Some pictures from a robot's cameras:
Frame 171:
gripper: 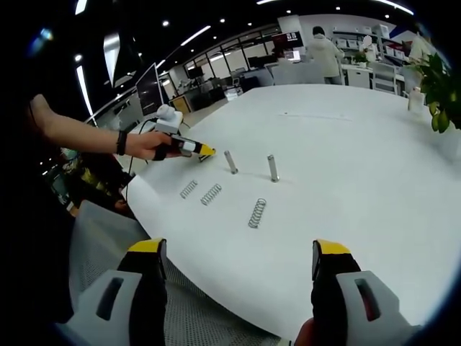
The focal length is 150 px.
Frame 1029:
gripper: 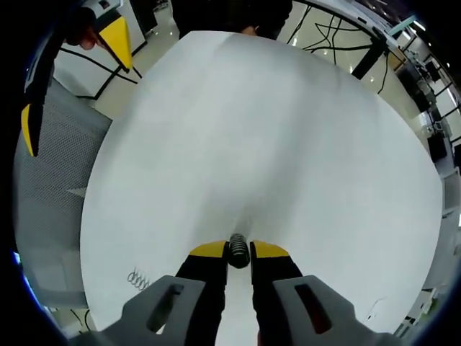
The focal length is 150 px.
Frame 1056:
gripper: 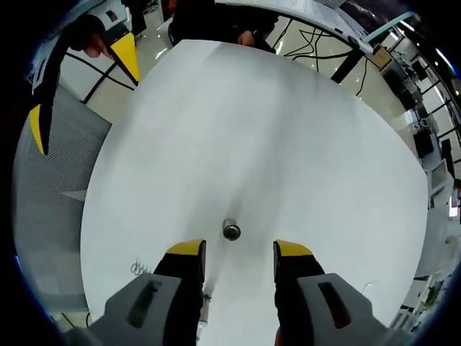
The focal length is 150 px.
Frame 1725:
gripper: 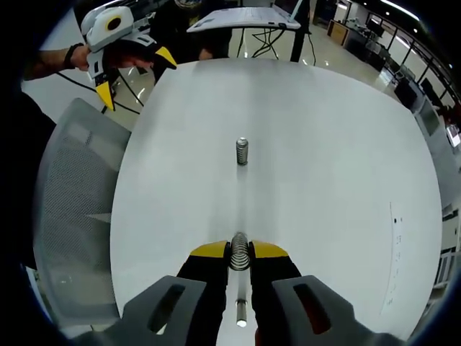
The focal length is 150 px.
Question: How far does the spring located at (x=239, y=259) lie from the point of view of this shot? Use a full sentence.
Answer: Seen from the camera, the spring located at (x=239, y=259) lies at a depth of 98 millimetres.

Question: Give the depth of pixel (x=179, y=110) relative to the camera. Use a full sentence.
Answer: Pixel (x=179, y=110) sits 286 millimetres from the camera.

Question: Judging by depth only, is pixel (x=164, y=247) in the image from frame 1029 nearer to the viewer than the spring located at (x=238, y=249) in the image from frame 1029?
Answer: Nope

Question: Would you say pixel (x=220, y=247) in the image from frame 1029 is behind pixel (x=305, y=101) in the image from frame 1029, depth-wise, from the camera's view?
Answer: Nope

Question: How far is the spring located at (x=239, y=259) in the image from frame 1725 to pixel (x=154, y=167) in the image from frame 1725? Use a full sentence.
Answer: Pixel (x=154, y=167) in the image from frame 1725 lies at a distance from the spring located at (x=239, y=259) in the image from frame 1725 of about 218 millimetres.

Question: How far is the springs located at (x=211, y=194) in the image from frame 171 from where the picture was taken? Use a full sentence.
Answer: The depth of the springs located at (x=211, y=194) in the image from frame 171 is 332 millimetres.

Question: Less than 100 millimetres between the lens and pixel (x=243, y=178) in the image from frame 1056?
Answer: Nope

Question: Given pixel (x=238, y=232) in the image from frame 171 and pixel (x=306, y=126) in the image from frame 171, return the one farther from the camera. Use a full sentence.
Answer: Between pixel (x=238, y=232) in the image from frame 171 and pixel (x=306, y=126) in the image from frame 171, the greater distance from the camera belongs to pixel (x=306, y=126) in the image from frame 171.

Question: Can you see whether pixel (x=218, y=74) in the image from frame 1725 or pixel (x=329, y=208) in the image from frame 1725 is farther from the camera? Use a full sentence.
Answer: Of pixel (x=218, y=74) in the image from frame 1725 and pixel (x=329, y=208) in the image from frame 1725, the one sitting further away is pixel (x=218, y=74) in the image from frame 1725.

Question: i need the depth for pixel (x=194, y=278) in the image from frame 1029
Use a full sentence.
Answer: Pixel (x=194, y=278) in the image from frame 1029 sits 61 millimetres from the camera.

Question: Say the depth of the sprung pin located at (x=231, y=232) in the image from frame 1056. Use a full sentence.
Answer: The z-distance from the camera to the sprung pin located at (x=231, y=232) in the image from frame 1056 is 124 millimetres.

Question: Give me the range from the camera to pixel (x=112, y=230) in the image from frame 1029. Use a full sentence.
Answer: Pixel (x=112, y=230) in the image from frame 1029 sits 146 millimetres from the camera.

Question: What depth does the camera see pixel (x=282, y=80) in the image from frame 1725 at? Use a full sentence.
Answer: The distance between the lens and pixel (x=282, y=80) in the image from frame 1725 is 318 millimetres.

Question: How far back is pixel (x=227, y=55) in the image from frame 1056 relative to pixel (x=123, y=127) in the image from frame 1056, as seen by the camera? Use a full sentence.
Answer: The distance from the camera to pixel (x=227, y=55) in the image from frame 1056 minus the distance to pixel (x=123, y=127) in the image from frame 1056 comes out to 52 millimetres.

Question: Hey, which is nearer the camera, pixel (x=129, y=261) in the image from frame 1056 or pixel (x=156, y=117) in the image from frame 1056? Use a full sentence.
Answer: From the camera's viewpoint, the closer of pixel (x=129, y=261) in the image from frame 1056 and pixel (x=156, y=117) in the image from frame 1056 is pixel (x=129, y=261) in the image from frame 1056.

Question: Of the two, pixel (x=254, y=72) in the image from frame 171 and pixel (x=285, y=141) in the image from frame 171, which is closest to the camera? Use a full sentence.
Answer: Depth-wise, of pixel (x=254, y=72) in the image from frame 171 and pixel (x=285, y=141) in the image from frame 171, the nearer is pixel (x=285, y=141) in the image from frame 171.

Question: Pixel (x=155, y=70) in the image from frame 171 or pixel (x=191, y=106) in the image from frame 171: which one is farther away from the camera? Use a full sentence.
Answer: Ranking pixel (x=155, y=70) in the image from frame 171 and pixel (x=191, y=106) in the image from frame 171 by depth, the farther comes out as pixel (x=191, y=106) in the image from frame 171.

